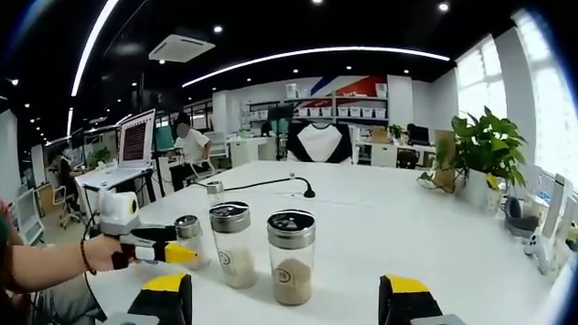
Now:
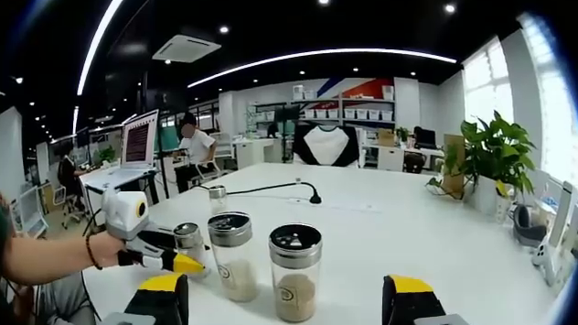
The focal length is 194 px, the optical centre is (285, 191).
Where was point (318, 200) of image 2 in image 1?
[312, 195]
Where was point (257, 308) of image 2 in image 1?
[256, 293]
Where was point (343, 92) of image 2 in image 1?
[336, 90]
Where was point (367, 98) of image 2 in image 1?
[360, 96]
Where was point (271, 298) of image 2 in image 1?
[269, 284]
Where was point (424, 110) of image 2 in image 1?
[418, 107]
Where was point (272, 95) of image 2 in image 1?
[265, 94]
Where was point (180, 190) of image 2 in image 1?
[176, 189]
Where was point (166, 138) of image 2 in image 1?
[161, 138]
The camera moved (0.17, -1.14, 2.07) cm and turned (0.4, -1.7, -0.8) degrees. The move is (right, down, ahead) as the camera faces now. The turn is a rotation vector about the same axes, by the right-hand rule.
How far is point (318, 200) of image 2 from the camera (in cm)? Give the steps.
Match in image 1: (312, 195)
Lens distortion: small
Without the rotation = (312, 195) rotated by (-0.4, 1.7, 0.8) degrees = (318, 197)
Disparity in y = 197 − 200 = -3 px, too small to triangulate
Depth by eye ≈ 57.5 cm
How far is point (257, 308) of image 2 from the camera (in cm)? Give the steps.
Match in image 1: (256, 293)
Lens distortion: too large to triangulate
Depth by eye ≈ 22.8 cm
